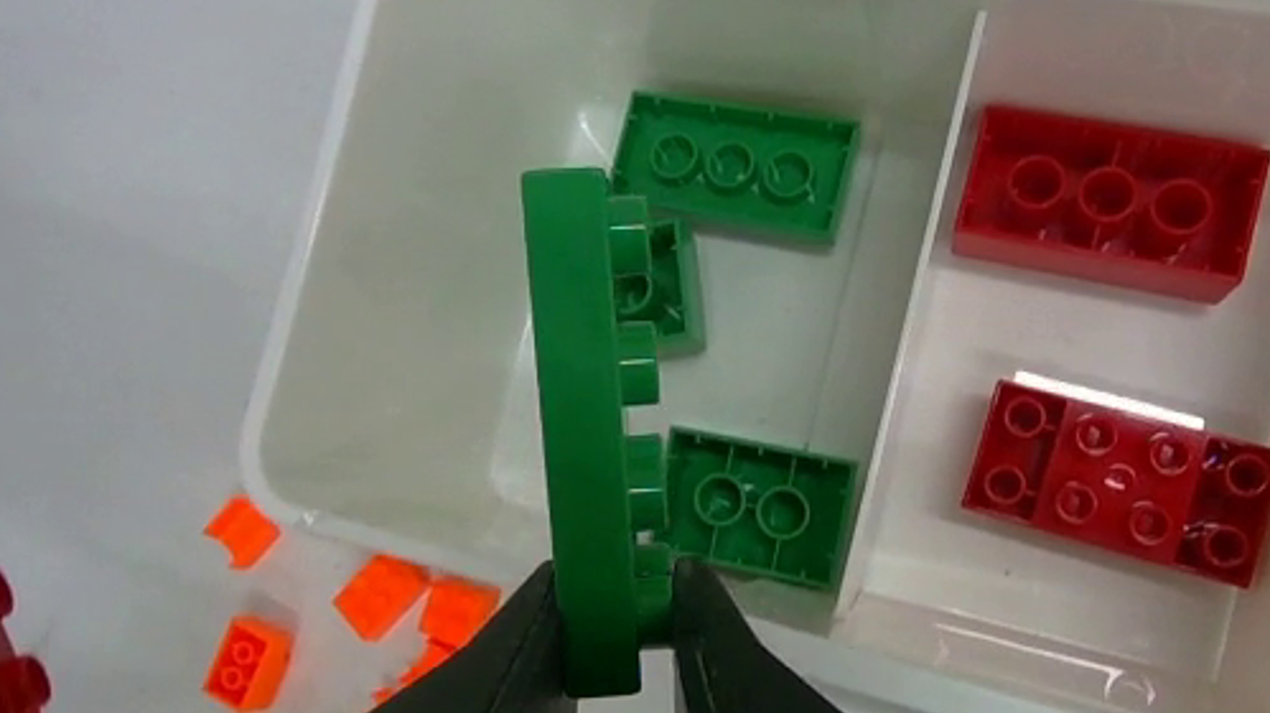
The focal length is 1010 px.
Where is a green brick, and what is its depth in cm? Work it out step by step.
Position in the image: (665, 296)
Edge pixels: (660, 222), (660, 355)
Apparent size = 355 - 222 = 133 px
True size ~ 3.5 cm
Distance = focal length * true size / apparent size = 1010 * 3.5 / 133 = 26.6 cm
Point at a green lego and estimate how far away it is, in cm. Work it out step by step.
Position in the image: (739, 164)
Edge pixels: (621, 132), (846, 187)
Apparent size = sqrt((846 - 621)**2 + (187 - 132)**2) = 232 px
True size ~ 6.3 cm
Distance = focal length * true size / apparent size = 1010 * 6.3 / 232 = 27.4 cm
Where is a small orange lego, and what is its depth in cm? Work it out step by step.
Position in the image: (240, 525)
Edge pixels: (219, 511), (264, 556)
Apparent size = sqrt((264 - 219)**2 + (556 - 511)**2) = 64 px
True size ~ 1.9 cm
Distance = focal length * true size / apparent size = 1010 * 1.9 / 64 = 30.0 cm
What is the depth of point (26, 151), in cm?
34.2
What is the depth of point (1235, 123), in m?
0.217
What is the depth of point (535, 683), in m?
0.097
